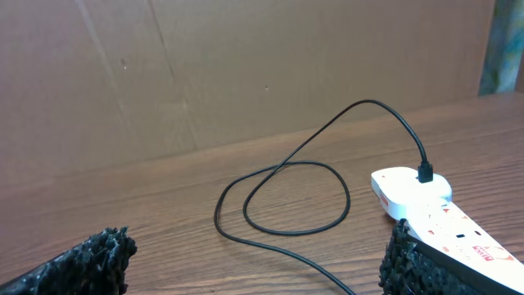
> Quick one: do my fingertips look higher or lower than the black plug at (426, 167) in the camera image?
lower
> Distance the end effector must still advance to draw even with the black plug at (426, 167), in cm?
17.9
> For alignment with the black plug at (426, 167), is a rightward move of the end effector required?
yes
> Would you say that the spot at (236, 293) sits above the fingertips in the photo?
no
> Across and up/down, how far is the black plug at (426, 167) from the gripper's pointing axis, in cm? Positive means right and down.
[17.9, 6.8]
